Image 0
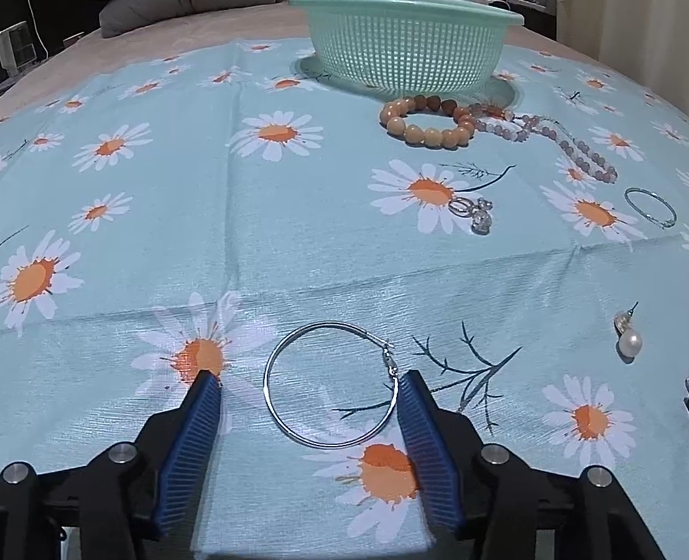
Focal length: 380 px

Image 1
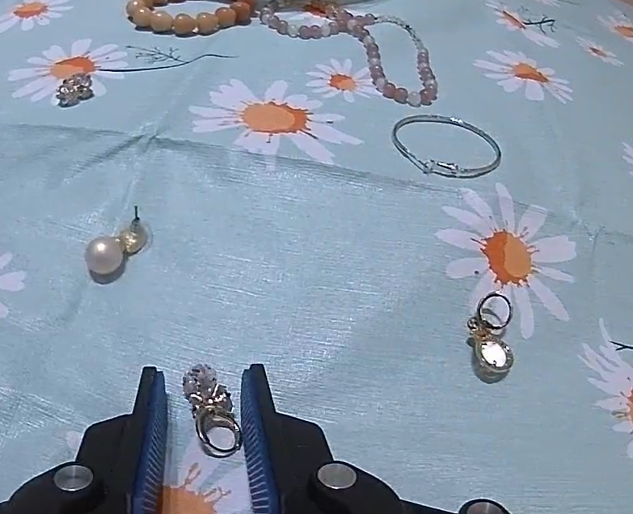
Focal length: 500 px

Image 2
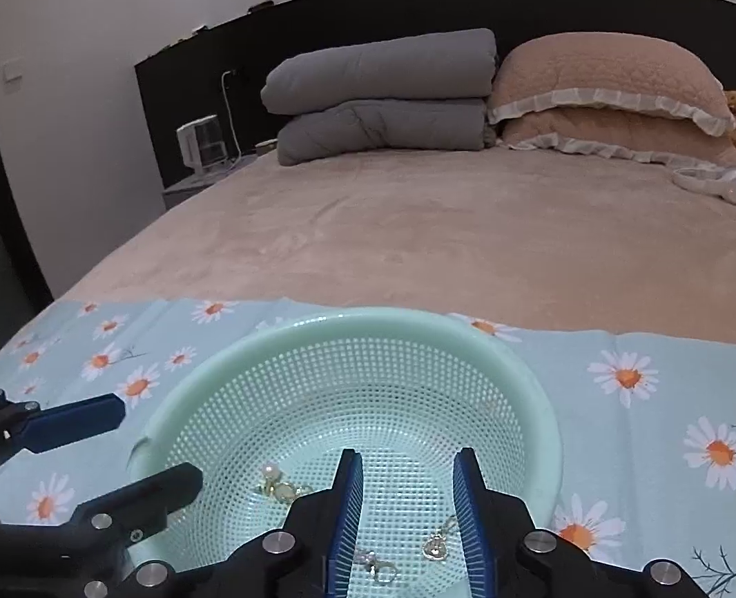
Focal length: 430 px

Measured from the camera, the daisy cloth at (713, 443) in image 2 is 206 mm away.
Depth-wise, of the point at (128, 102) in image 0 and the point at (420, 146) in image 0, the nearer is the point at (420, 146) in image 0.
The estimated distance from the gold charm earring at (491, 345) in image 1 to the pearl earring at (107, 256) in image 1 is 114 mm.
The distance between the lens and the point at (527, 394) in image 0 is 113 mm.
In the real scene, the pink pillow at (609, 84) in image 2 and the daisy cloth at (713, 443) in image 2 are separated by 949 mm, point to point.
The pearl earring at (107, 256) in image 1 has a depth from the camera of 135 mm.
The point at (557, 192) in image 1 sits 184 mm from the camera.
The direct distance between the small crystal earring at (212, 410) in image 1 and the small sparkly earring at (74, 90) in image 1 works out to 158 mm.
